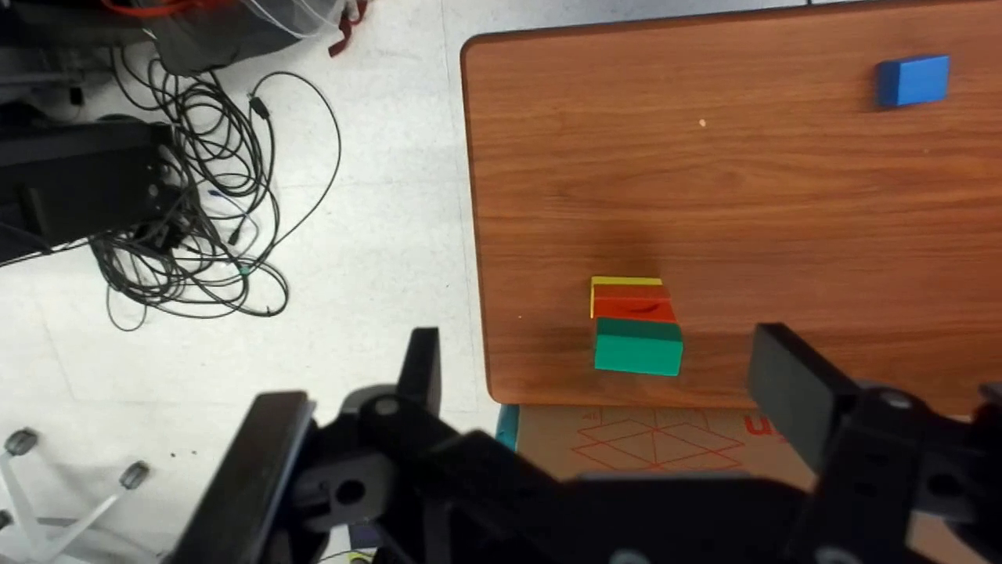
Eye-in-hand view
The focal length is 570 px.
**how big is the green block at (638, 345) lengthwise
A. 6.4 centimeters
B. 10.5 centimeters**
A

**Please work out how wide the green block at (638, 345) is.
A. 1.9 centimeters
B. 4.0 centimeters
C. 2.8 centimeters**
B

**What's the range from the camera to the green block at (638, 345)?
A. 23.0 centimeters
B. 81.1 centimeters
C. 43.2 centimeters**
C

